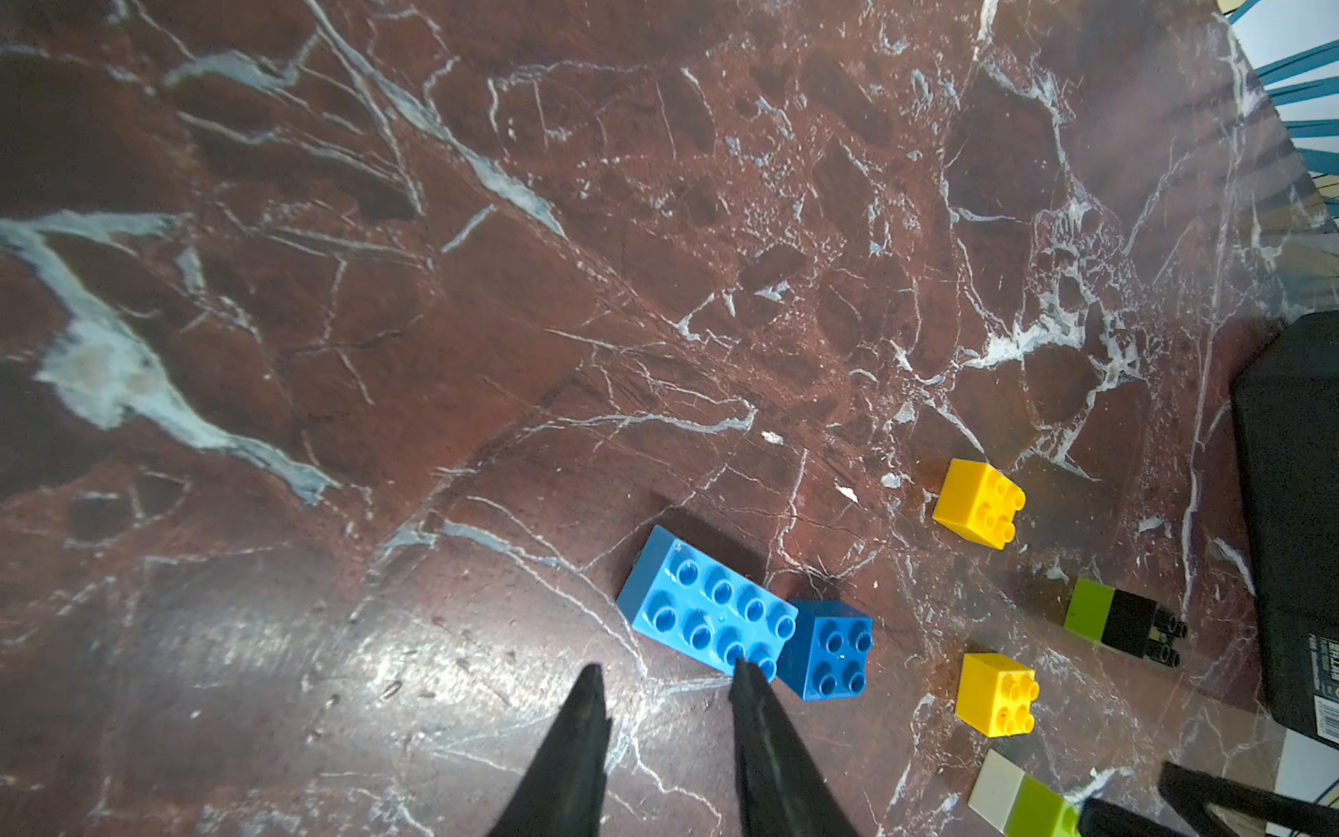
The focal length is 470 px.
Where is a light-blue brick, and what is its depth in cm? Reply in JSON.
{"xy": [690, 602], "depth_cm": 16.5}
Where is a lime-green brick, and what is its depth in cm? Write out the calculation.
Location: (1090, 605)
Edge pixels: (1081, 635), (1097, 583)
Size in the image = sqrt((1097 - 1081)**2 + (635 - 583)**2) = 54 px
Real size ~ 3.2 cm
Depth = focal length * real size / size in the image = 470 * 3.2 / 54 = 27.9 cm
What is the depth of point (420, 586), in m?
0.148
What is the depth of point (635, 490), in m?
0.175
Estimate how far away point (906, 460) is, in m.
0.232
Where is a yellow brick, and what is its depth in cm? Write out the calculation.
Location: (978, 503)
Edge pixels: (942, 489), (1014, 514)
Size in the image = sqrt((1014 - 942)**2 + (514 - 489)**2) = 76 px
Real size ~ 3.6 cm
Depth = focal length * real size / size in the image = 470 * 3.6 / 76 = 22.3 cm
